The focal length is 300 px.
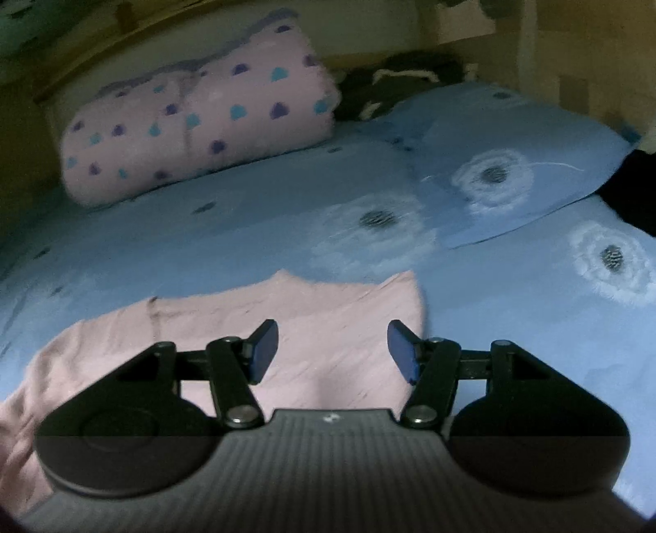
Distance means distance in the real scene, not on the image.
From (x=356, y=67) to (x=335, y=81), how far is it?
111 mm

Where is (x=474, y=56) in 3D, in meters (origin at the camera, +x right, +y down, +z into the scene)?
(0.483, -0.665, 0.792)

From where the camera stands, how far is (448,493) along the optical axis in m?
0.03

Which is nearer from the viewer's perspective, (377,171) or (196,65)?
(377,171)

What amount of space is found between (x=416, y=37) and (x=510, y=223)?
1.20 m

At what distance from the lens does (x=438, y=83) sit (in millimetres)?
903

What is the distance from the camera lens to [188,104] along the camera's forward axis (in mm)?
656

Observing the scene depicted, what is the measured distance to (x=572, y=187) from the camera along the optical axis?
1.082 feet

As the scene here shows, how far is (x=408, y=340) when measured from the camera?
10.8 centimetres

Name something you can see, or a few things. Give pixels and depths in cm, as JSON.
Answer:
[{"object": "blue pillow", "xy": [512, 156], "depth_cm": 36.2}]

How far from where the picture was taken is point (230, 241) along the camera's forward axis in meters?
0.42

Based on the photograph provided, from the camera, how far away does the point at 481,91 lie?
63.6cm

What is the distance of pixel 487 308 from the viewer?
244mm

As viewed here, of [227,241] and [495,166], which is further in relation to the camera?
[227,241]

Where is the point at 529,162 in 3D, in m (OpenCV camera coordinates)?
(0.273, -0.126, 0.346)

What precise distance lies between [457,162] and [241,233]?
349mm

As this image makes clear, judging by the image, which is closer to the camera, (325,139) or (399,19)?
(325,139)

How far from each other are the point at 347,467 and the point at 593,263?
354mm
